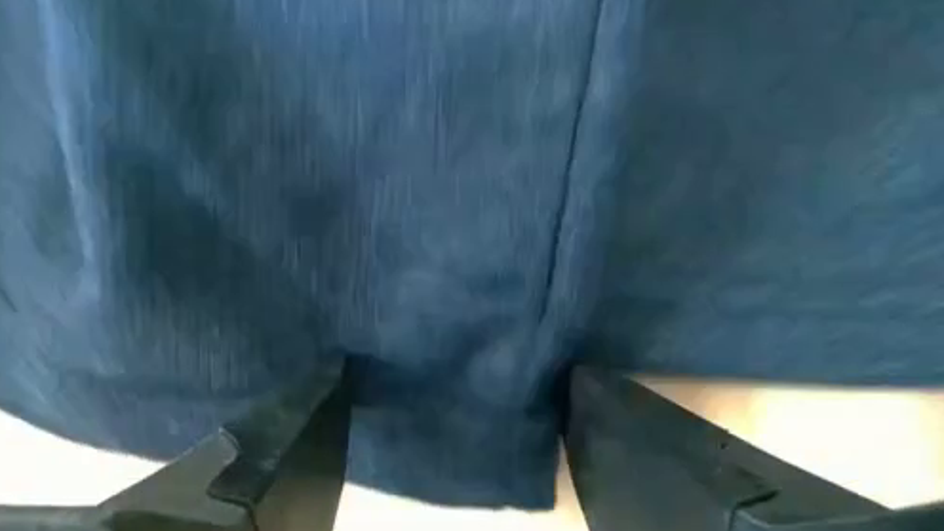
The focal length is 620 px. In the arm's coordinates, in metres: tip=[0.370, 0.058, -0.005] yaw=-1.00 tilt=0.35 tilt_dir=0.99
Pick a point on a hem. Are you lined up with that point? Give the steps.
Hem: pixel (450, 446)
Where the gripper would land: (463, 386)
Offset right in the picture ≈ -0.002 m
Offset up in the picture ≈ -0.011 m
Picture right, in the arm's axes = (cos(yaw), sin(yaw)) = (cos(-1.00), sin(-1.00)) = (0.540, -0.841)
Picture up, in the arm's axes = (-sin(yaw), cos(yaw)) = (0.841, 0.540)
Move = offset right × picture right + offset up × picture up = -0.002 × (0.540, -0.841) + (-0.011) × (0.841, 0.540) = (-0.010, -0.004) m
Goal = tip + move = (0.370, 0.058) + (-0.010, -0.004) = (0.360, 0.054) m
Length of the move = √((-0.010)² + (-0.004)²) = 0.011 m
Lined up (within 0.02 m)? 0.011 < 0.02, so yes
